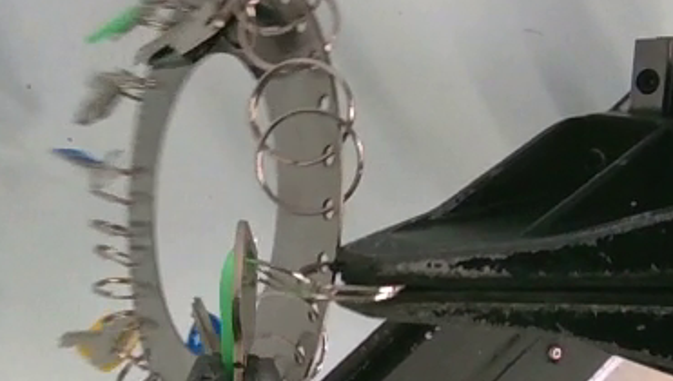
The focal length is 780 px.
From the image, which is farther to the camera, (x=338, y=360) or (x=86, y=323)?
(x=338, y=360)

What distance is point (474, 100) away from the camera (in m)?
0.50

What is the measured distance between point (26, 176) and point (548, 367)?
0.36m

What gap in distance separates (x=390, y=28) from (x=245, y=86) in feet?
0.32

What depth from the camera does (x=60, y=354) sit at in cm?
38.3

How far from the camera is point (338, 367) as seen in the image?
47.1cm

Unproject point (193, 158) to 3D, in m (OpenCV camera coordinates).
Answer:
(-0.077, -0.017, 0.411)

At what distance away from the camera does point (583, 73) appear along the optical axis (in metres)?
0.54

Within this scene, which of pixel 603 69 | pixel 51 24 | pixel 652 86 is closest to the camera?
pixel 652 86

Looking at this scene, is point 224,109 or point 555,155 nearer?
point 555,155

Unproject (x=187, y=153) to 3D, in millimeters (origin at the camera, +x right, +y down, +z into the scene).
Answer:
(-79, -19, 410)

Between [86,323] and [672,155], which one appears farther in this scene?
[86,323]

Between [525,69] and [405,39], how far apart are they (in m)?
0.09

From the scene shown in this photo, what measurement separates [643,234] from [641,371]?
0.48m

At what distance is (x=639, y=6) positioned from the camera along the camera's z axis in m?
0.56

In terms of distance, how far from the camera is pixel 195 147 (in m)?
0.41

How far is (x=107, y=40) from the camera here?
38.5cm

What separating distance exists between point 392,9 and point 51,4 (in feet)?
0.63

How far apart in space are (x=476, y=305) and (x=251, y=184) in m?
0.28

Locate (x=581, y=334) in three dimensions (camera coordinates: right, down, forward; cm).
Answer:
(4.7, 2.8, 15.5)

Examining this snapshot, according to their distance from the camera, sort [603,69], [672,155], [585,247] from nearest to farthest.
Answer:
1. [585,247]
2. [672,155]
3. [603,69]

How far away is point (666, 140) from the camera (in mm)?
181

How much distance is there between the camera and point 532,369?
1.744 feet
